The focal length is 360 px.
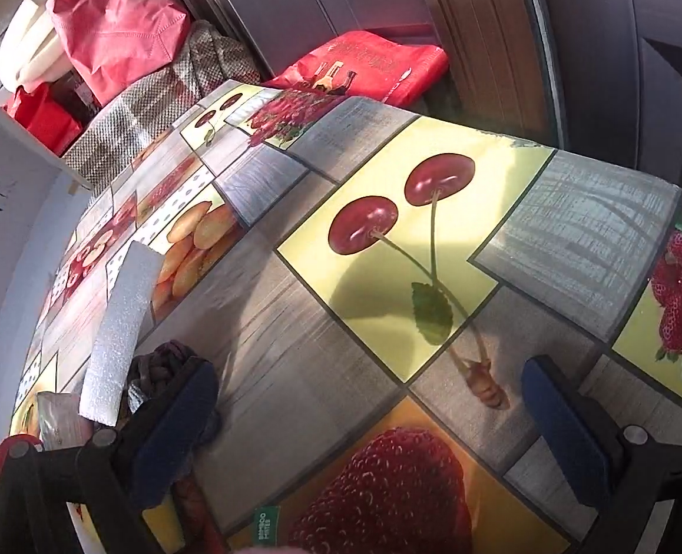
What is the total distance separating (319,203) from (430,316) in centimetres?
10.9

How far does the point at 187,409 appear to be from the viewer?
89 mm

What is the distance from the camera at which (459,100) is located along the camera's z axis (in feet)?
1.167

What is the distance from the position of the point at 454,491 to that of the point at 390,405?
3.9 cm

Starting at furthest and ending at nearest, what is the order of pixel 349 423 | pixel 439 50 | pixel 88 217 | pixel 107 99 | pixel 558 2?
pixel 107 99 > pixel 88 217 > pixel 439 50 > pixel 558 2 > pixel 349 423

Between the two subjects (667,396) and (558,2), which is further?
(558,2)

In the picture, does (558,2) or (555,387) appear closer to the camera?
(555,387)

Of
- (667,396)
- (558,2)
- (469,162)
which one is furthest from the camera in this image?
(558,2)

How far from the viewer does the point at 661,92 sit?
22.1 centimetres

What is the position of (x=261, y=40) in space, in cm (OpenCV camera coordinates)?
(-17.5, -48.3, 62.6)

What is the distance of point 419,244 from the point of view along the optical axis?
16.0 cm

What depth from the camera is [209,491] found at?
13.6cm

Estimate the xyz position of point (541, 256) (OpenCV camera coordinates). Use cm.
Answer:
(7.7, -0.7, 12.5)

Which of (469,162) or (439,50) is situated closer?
(469,162)

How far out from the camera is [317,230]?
0.202 m

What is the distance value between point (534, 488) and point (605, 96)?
0.386 m

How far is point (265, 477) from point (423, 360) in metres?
0.080

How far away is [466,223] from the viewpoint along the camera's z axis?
0.152 m

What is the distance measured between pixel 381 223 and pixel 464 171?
0.050m

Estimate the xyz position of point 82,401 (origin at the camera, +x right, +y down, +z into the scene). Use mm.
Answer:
(-124, 61, 134)

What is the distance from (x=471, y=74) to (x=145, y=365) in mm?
364

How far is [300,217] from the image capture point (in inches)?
8.52

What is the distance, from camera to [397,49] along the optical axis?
0.533 metres
